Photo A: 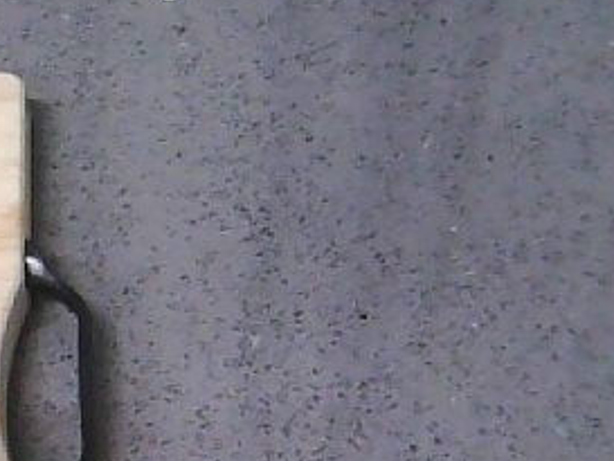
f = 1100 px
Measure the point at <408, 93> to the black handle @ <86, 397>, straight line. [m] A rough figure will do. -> 0.18m
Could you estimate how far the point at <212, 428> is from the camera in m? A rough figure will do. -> Roughly 0.32m from the viewpoint.
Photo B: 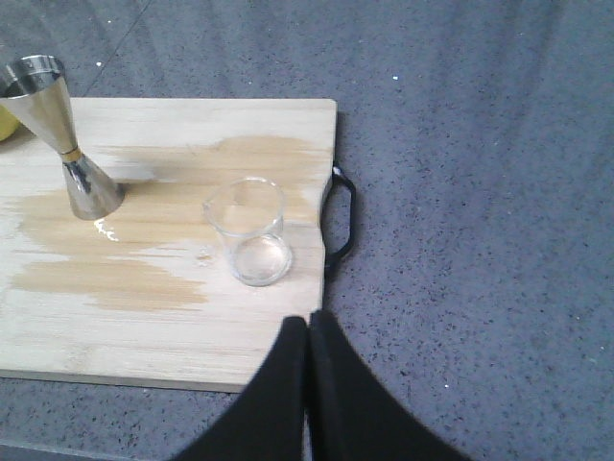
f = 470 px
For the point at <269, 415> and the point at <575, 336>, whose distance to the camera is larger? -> The point at <575, 336>, by depth.
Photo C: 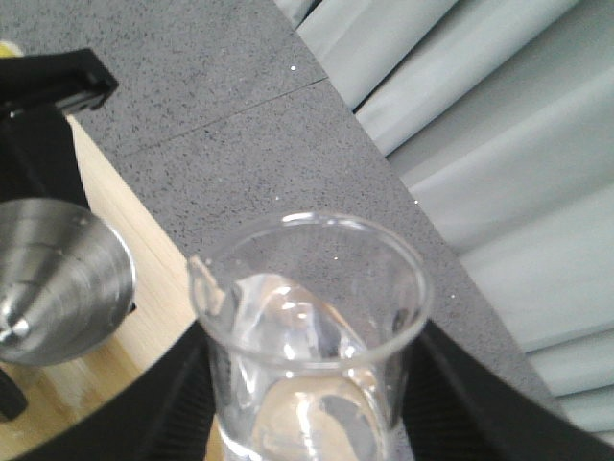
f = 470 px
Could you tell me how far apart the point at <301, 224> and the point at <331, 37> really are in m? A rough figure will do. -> They're about 0.44m apart.
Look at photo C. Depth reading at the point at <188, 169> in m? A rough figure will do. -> The camera is 0.38m from the point at <188, 169>.
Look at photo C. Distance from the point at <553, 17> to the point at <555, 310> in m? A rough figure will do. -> approx 0.30m
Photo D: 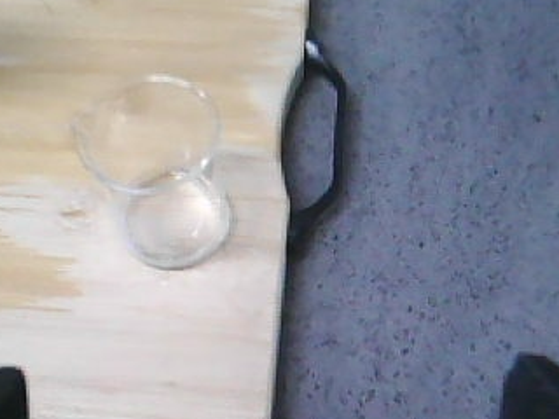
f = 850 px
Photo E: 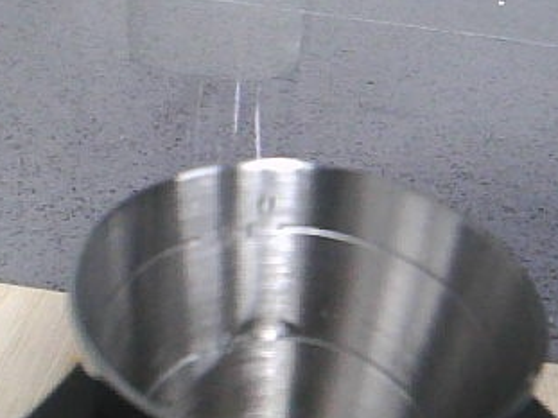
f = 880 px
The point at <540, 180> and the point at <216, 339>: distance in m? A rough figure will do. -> roughly 0.41m
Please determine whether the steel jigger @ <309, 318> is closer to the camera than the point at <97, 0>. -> Yes
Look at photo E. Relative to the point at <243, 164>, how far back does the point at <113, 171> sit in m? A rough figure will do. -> 0.35m farther.
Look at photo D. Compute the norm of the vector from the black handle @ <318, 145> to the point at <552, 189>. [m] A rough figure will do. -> It comes to 0.10m.
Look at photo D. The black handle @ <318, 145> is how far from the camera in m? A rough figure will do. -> Estimated at 0.37m.
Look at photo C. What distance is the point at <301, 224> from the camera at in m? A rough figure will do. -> It's 0.15m away.
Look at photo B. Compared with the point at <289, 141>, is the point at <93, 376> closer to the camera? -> Yes
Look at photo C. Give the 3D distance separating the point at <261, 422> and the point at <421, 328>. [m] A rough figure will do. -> They're about 0.04m apart.
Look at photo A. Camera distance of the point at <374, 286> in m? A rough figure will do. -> The camera is 0.36m from the point at <374, 286>.
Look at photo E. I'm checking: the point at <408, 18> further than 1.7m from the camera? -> No
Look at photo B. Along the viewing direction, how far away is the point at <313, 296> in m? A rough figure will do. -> Somewhere near 0.31m.
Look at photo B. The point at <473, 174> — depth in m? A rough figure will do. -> 0.39m from the camera.
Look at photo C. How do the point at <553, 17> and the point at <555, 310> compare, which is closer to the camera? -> Going with the point at <553, 17>.
